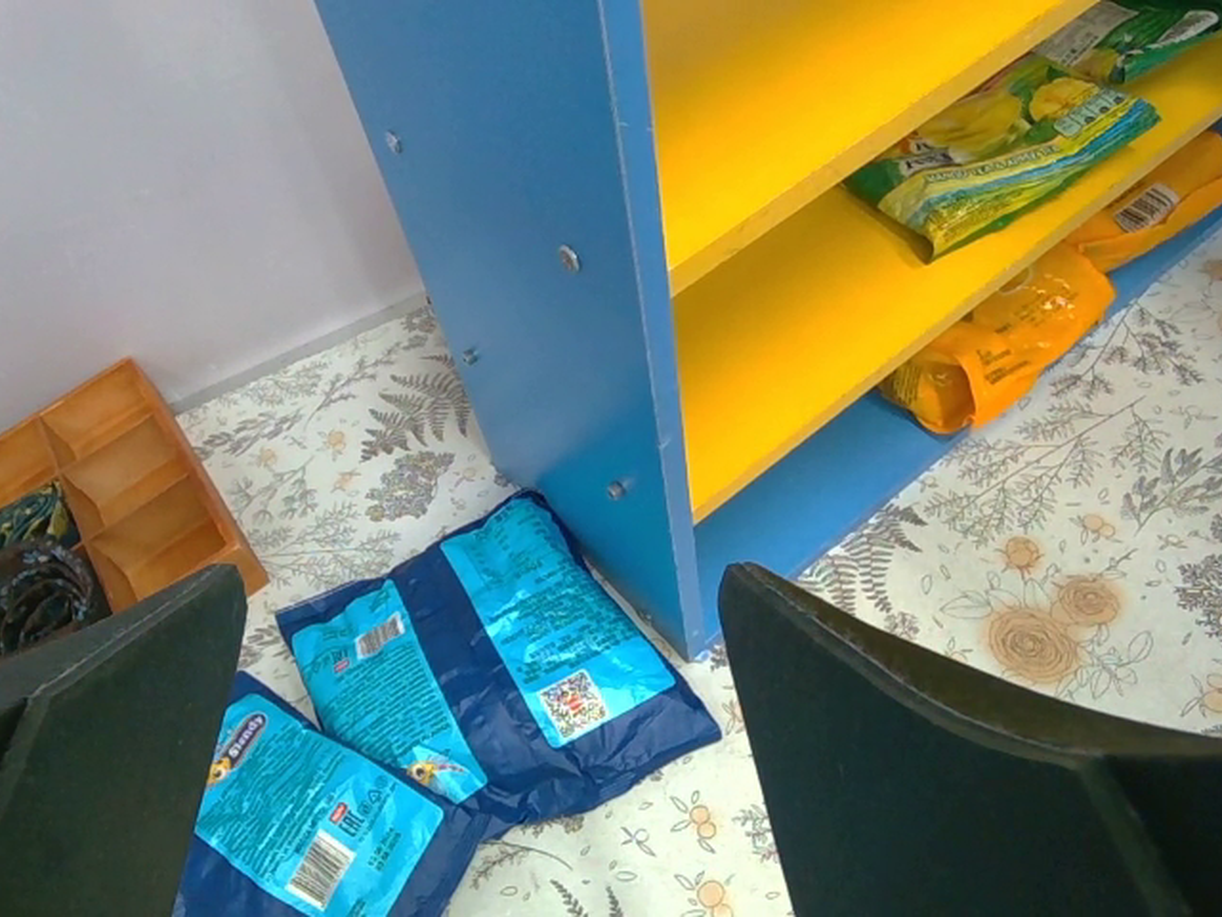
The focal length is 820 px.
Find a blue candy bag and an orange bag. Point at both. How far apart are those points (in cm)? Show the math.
Blue candy bag: pixel (485, 677), depth ~ 44.0 cm
Orange bag: pixel (957, 383), depth ~ 47.4 cm
Gap across the image ~ 31.8 cm
Depth gap = 47.4 - 44.0 = 3.4 cm
Total distance = sqrt(gap across the image**2 + depth gap**2) = sqrt(31.8**2 + 3.4**2) = 32.0 cm
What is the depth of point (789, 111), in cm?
29.3
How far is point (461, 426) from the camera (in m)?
0.617
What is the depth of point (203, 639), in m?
0.127
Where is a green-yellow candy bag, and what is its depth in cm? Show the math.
Pixel: (1020, 138)
Edges: (899, 221), (1098, 84)
Apparent span = sqrt((1098 - 899)**2 + (221 - 84)**2) = 242 px
Actual span ~ 11.9 cm
Depth = focal length * actual span / apparent span = 820 * 11.9 / 242 = 40.3 cm
